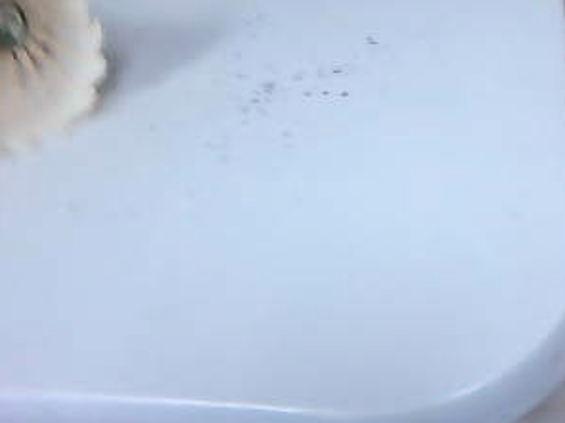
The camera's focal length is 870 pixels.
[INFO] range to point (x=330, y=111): 10 inches
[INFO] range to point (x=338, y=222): 9 inches
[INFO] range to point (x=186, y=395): 8 inches
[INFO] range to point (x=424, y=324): 8 inches
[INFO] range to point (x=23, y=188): 11 inches
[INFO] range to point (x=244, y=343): 8 inches
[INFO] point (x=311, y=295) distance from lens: 8 inches
